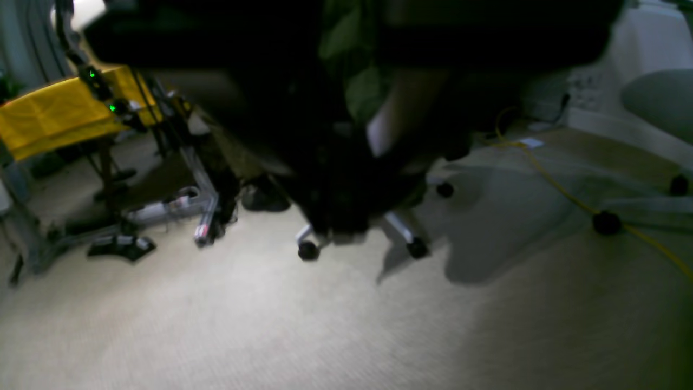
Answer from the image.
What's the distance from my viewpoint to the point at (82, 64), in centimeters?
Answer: The depth is 107.3 centimeters.
